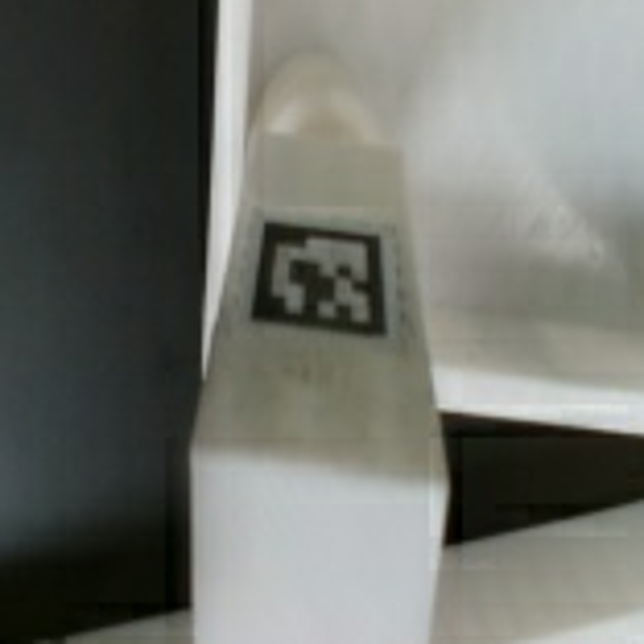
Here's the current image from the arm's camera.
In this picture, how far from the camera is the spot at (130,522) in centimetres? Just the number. 19.5
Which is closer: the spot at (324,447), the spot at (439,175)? spot at (324,447)
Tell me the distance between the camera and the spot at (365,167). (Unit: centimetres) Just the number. 12.8
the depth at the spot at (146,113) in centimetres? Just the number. 17.1
